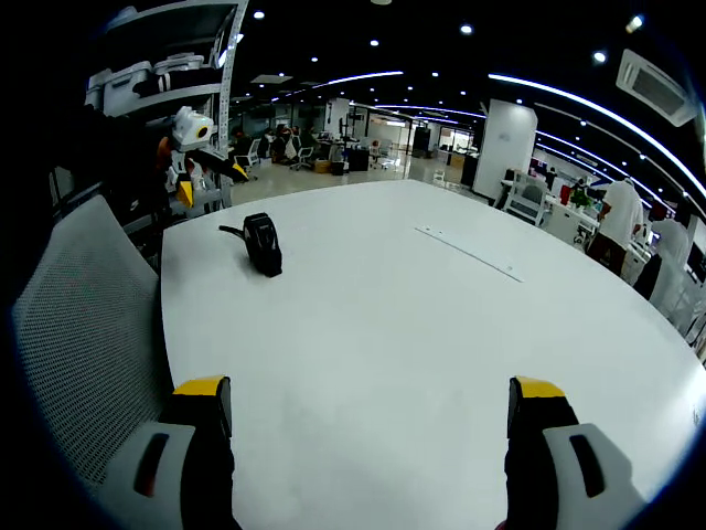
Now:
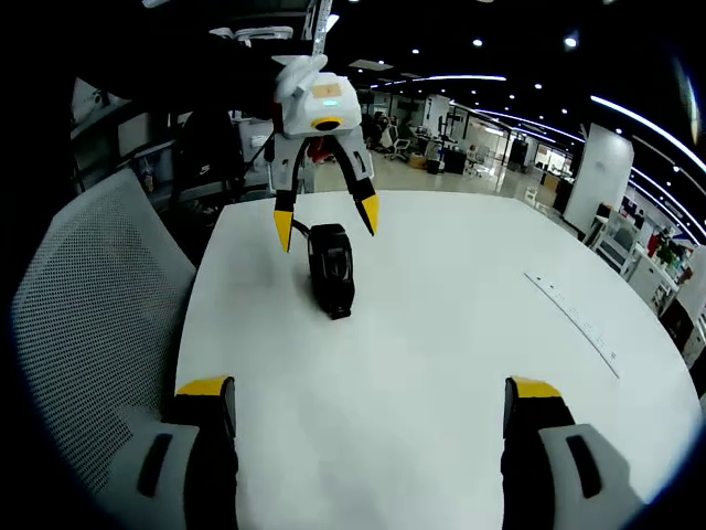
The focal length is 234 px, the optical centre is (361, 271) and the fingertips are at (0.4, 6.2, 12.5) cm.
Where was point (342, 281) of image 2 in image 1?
[272, 248]
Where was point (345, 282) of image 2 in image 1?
[274, 249]
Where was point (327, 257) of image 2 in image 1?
[259, 231]
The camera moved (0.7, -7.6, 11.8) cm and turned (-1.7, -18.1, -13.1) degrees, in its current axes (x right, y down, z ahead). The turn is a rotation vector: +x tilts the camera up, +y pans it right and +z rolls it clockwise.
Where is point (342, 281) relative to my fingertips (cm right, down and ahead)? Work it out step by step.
Match in image 1: (272, 248)
Lens distortion: small
Corrected for the turn = (272, 248) rotated by (1.7, 18.1, 13.1) degrees = (357, 232)
Disparity in y = 232 - 281 = -49 px
Pixels from centre = 232 - 271 = -39 px
Depth = (focal length * move down - pixels from centre * move ahead) / disparity = (234 * (-7.6) - (-39) * 11.8) / (-49) = (-1778.4 - (-460.2)) / (-49) = -1318.2 / (-49) = 26.9 cm
Right of the camera = (x - centre x) * depth / focal length = (342 - 361) * 26.9 / 234 = -2.2 cm
Down from the camera = (y - centre y) * depth / focal length = (281 - 271) * 26.9 / 234 = 1.1 cm
From the fingertips = (right, down, depth) - fingertips = (-2.2, 1.1, 26.9) - (0.4, 6.2, 12.5) = (-2.6, -5.1, 14.4) cm
Between the fingers? no
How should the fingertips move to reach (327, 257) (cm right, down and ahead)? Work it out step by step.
Match in image 1: (259, 231)
Lens distortion: too large to triangulate
Depth by eye ≈ 25.1 cm
Right of the camera = (x - centre x) * depth / focal length = (327 - 361) * 25.1 / 234 = -3.6 cm
Down from the camera = (y - centre y) * depth / focal length = (257 - 271) * 25.1 / 234 = -1.5 cm
From the fingertips = (right, down, depth) - fingertips = (-3.6, -1.5, 25.1) - (0.4, 6.2, 12.5) = (-4.0, -7.7, 12.6) cm
Between the fingers? no
